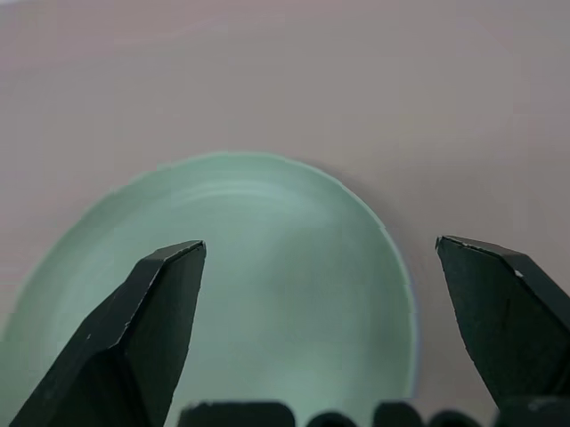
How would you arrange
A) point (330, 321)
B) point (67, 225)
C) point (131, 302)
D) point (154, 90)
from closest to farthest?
point (131, 302) < point (330, 321) < point (67, 225) < point (154, 90)

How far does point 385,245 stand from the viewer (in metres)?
0.169

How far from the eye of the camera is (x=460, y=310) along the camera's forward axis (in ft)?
0.299

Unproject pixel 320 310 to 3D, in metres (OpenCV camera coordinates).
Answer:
(0.019, 0.046, 0.166)

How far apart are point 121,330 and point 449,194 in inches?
6.83

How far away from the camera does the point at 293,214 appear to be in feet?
0.639

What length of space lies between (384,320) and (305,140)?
4.76 inches

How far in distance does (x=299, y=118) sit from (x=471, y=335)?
0.180 metres

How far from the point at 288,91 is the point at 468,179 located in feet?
0.444

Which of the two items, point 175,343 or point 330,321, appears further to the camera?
point 330,321

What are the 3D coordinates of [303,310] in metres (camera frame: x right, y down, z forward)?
(0.011, 0.047, 0.168)

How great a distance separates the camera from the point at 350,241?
0.178m

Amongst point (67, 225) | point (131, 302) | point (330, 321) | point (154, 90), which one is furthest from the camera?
point (154, 90)

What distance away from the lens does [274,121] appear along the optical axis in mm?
239

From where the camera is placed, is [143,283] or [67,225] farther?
[67,225]

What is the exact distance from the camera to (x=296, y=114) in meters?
0.239

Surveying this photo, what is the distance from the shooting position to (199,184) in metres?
0.215

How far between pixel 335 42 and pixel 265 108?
8.5 cm

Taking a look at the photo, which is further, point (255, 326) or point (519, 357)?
point (255, 326)

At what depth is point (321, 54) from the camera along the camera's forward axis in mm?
270

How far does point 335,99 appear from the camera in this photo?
240mm

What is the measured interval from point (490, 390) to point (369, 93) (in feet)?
0.660

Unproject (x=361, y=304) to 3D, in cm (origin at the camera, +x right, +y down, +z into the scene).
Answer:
(3.7, 4.2, 16.2)
